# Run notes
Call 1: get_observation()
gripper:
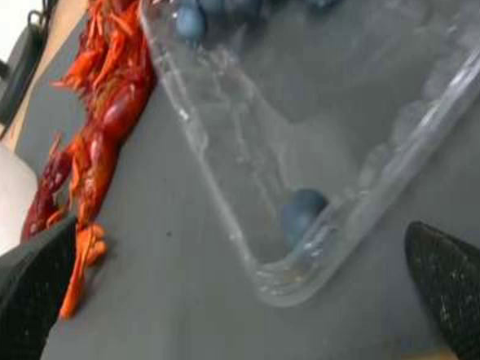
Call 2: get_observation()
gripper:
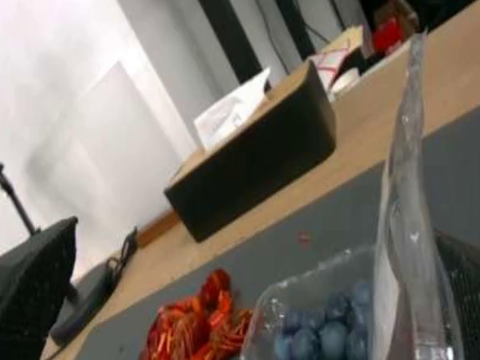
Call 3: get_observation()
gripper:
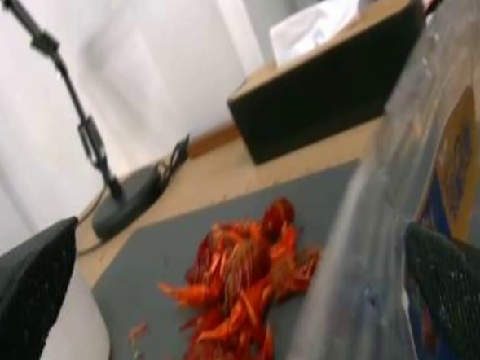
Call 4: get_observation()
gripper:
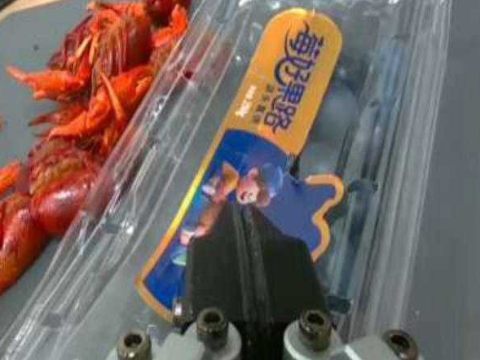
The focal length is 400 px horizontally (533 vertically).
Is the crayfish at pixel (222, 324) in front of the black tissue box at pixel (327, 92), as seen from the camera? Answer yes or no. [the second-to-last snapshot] yes
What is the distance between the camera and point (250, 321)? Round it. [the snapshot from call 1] ~0.16 meters
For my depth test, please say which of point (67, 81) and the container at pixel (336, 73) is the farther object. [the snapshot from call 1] point (67, 81)
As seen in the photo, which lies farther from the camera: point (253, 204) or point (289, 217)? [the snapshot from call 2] point (253, 204)
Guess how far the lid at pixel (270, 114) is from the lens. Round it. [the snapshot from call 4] ~0.16 meters
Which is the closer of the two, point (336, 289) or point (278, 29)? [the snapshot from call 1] point (336, 289)
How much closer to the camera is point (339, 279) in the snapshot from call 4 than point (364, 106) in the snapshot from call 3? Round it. 0.32 meters
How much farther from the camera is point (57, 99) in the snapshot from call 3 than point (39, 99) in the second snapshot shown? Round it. 0.13 meters
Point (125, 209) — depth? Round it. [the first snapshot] ~0.26 meters
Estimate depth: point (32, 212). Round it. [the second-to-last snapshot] ~1.08 meters
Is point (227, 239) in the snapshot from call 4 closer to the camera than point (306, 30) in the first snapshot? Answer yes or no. yes
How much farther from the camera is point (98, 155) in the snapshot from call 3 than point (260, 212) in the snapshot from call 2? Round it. 0.18 meters
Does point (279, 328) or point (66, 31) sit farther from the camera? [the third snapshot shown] point (66, 31)
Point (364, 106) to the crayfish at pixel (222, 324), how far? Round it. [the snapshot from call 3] ~0.27 meters
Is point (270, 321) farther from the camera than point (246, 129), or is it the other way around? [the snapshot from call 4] point (246, 129)
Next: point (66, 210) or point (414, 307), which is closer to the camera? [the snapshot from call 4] point (414, 307)
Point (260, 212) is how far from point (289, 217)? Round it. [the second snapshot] ~0.07 meters
